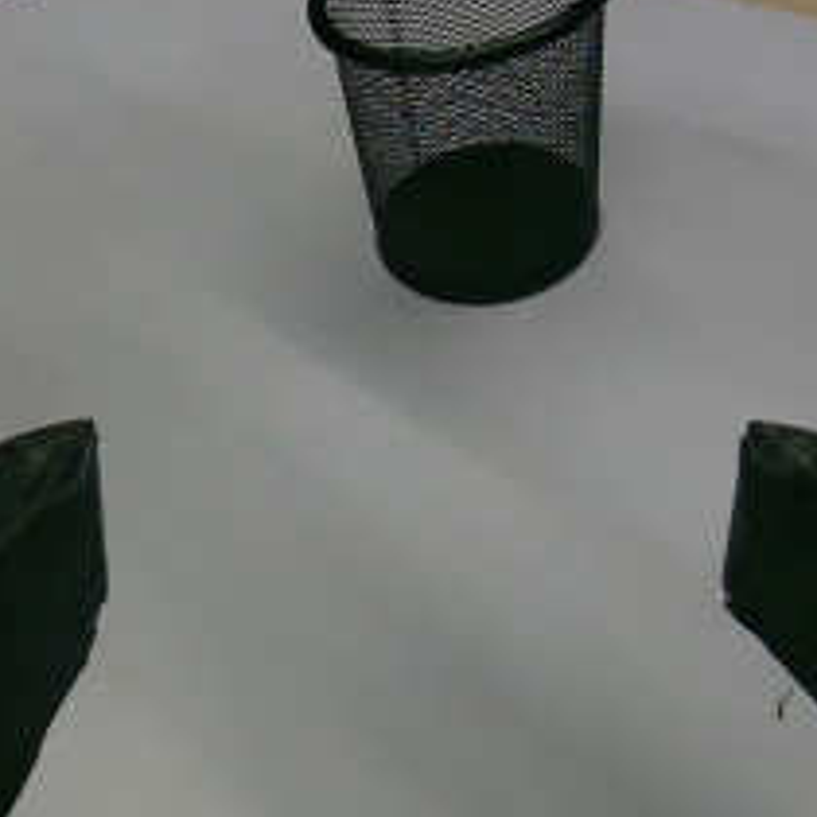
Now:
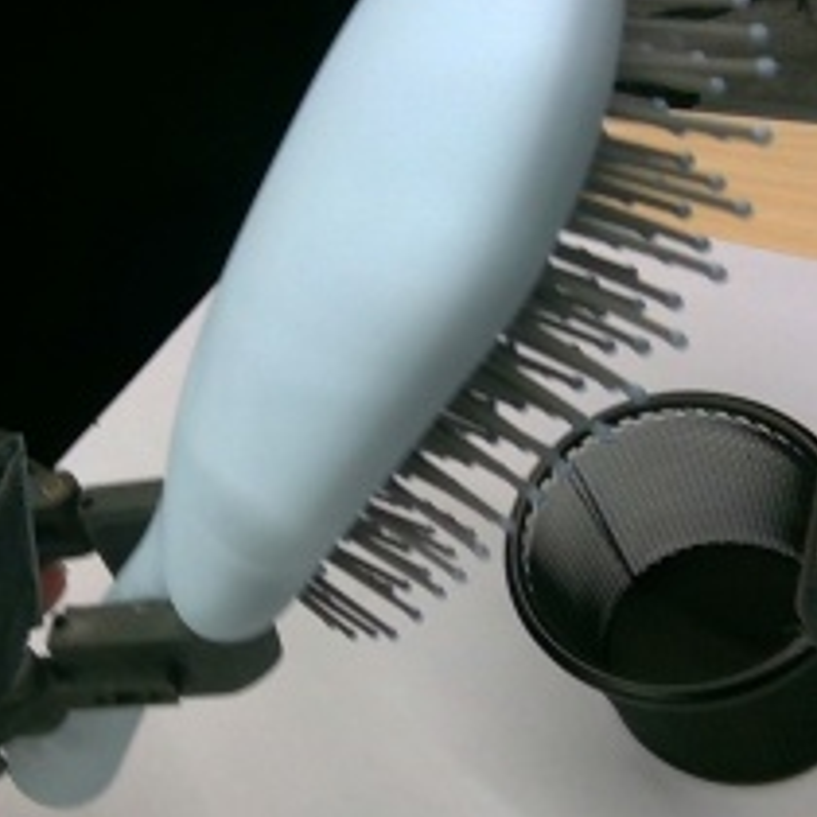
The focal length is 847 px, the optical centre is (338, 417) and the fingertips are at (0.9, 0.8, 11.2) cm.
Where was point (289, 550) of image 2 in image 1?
out of view
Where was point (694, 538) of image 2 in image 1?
[481, 135]
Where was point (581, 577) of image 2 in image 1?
[370, 143]
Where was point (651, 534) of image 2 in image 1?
[442, 125]
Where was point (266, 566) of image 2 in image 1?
out of view
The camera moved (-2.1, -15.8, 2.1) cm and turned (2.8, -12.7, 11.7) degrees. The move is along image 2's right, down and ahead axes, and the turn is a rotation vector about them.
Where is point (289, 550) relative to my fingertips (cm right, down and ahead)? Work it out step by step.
In image 1: out of view, so can't triangulate
Depth by eye: about 11.9 cm
Right of the camera = (x - centre x) * depth / focal length = (289 - 338) * 11.9 / 847 = -0.7 cm
Down from the camera = (y - centre y) * depth / focal length = (550 - 417) * 11.9 / 847 = 1.9 cm
Offset = (right, down, depth) - fingertips = (-0.7, 1.9, 11.9) - (0.9, 0.8, 11.2) = (-1.6, 1.1, 0.7) cm
If I closed now, would that point be between the fingertips? maybe
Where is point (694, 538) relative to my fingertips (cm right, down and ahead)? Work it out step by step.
In image 1: (481, 135)
Lens distortion: small
Without the rotation = (481, 135) rotated by (-2.8, 12.7, -11.7) degrees = (619, 122)
Parallax in y = 122 - 538 = -416 px
Pixels from centre = 122 - 417 = -295 px
Depth = (focal length * move down - pixels from centre * move ahead) / parallax = (847 * (-15.8) - (-295) * 2.1) / (-416) = (-13382.6 - (-619.5)) / (-416) = -12763.1 / (-416) = 30.7 cm
Right of the camera = (x - centre x) * depth / focal length = (694 - 338) * 30.7 / 847 = 12.9 cm
Down from the camera = (y - centre y) * depth / focal length = (538 - 417) * 30.7 / 847 = 4.4 cm
Offset = (right, down, depth) - fingertips = (12.9, 4.4, 30.7) - (0.9, 0.8, 11.2) = (12.0, 3.6, 19.5) cm
If I closed now, would that point be between the fingertips? no
